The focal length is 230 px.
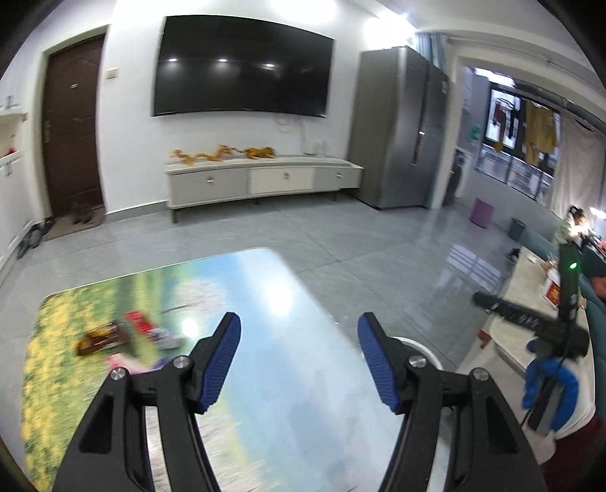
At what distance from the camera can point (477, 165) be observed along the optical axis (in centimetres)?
300.5

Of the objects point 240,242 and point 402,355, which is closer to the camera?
point 402,355

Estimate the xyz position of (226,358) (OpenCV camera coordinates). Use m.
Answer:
(-0.033, 0.046, 0.093)

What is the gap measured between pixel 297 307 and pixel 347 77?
2522mm

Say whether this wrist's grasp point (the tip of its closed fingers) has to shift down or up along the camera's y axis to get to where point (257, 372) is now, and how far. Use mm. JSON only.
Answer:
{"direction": "down", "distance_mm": 120}

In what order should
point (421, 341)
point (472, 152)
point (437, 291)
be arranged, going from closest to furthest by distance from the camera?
point (421, 341) < point (437, 291) < point (472, 152)

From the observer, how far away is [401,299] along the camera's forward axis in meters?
1.153

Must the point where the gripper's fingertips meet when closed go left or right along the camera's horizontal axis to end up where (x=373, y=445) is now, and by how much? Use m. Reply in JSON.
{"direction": "right", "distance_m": 0.087}

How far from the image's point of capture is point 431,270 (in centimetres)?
143.5

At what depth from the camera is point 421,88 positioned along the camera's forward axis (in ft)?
5.422

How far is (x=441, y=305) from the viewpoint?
44.68 inches

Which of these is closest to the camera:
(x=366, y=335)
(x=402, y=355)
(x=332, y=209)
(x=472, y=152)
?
(x=402, y=355)

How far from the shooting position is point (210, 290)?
395 mm

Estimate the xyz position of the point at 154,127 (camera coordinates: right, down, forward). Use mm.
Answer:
(-1132, -998, 1351)

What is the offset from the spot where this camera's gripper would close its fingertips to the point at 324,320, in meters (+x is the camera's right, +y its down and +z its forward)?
(0.040, 0.071, 0.238)

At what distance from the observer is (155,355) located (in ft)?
0.867

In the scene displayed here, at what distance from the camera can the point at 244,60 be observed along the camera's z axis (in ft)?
4.372

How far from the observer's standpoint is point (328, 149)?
7.508 feet

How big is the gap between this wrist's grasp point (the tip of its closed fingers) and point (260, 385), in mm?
191

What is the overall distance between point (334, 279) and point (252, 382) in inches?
39.48

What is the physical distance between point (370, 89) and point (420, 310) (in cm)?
212.6

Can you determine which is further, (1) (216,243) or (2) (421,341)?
(1) (216,243)

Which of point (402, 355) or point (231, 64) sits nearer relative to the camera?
point (402, 355)

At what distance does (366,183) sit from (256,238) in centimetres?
140.5

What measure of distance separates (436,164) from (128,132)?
3250mm

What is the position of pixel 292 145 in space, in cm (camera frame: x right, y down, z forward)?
(-6.7, -105.6, 207.7)

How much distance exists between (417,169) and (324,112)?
119.4cm
